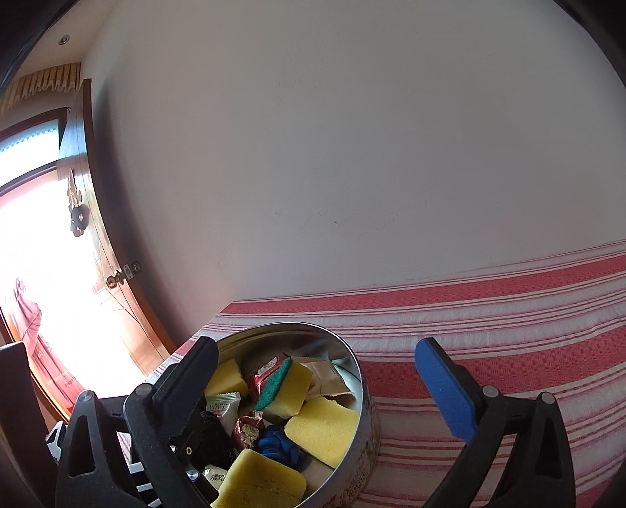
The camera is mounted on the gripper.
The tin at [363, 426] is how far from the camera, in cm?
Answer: 12.2 cm.
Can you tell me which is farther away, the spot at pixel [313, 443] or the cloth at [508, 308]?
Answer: The cloth at [508, 308].
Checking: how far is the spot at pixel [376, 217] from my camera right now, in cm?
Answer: 39.1 cm.
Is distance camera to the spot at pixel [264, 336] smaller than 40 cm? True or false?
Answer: True.
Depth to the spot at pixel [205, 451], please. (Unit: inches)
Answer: 5.9 in.
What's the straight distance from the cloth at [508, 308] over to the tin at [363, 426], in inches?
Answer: 9.7 in.
